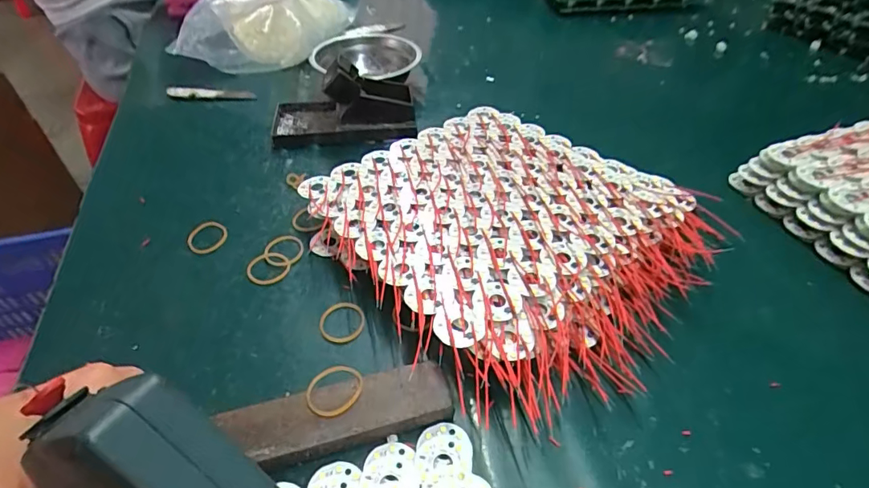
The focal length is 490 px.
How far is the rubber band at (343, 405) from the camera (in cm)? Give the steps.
Edges: (305, 391), (362, 391)
Actual size ≈ 3.4 cm
Apparent size = 362 - 305 = 57 px
Depth = focal length · actual size / apparent size = 490 · 3.4 / 57 = 29.2 cm
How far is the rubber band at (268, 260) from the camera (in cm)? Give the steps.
Edges: (245, 269), (291, 269)
Actual size ≈ 3.5 cm
Apparent size = 291 - 245 = 46 px
Depth = focal length · actual size / apparent size = 490 · 3.5 / 46 = 37.3 cm
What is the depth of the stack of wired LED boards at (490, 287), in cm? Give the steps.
Edges: (298, 193), (661, 349)
Actual size ≈ 31.6 cm
Apparent size = √((661 - 298)² + (349 - 193)²) = 395 px
Depth = focal length · actual size / apparent size = 490 · 31.6 / 395 = 39.2 cm
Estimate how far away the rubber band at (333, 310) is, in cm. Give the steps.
Edges: (318, 323), (365, 323)
Actual size ≈ 3.3 cm
Apparent size = 365 - 318 = 47 px
Depth = focal length · actual size / apparent size = 490 · 3.3 / 47 = 34.4 cm
